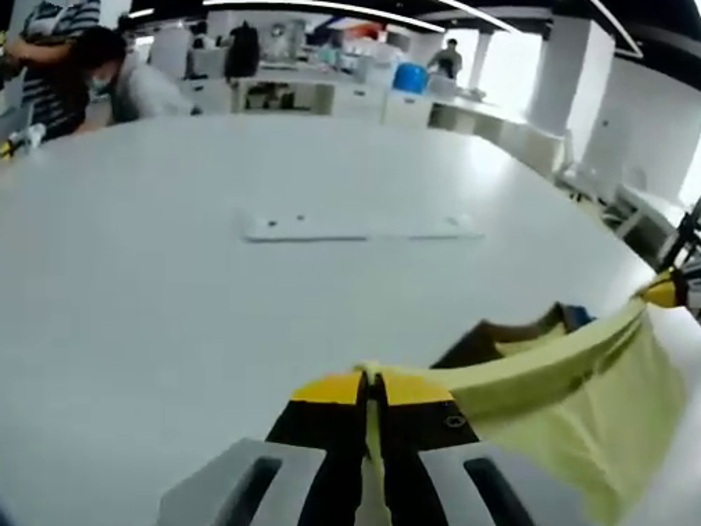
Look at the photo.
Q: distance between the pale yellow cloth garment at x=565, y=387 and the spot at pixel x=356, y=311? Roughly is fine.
It comes to 7 inches.
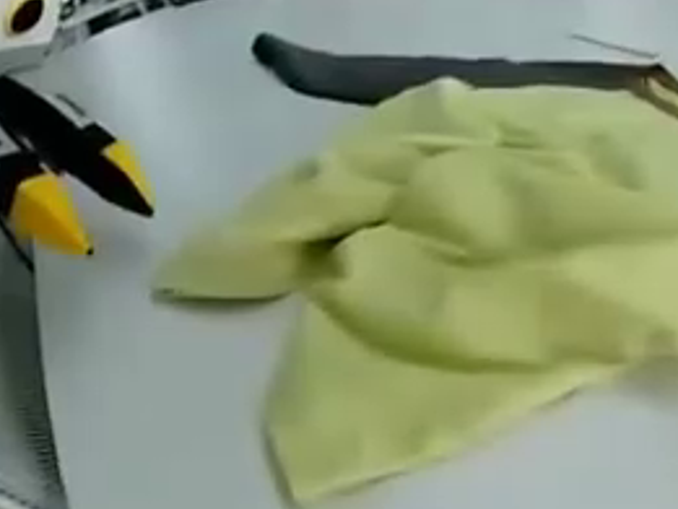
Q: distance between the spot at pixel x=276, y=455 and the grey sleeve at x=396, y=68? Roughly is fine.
It comes to 16 inches.
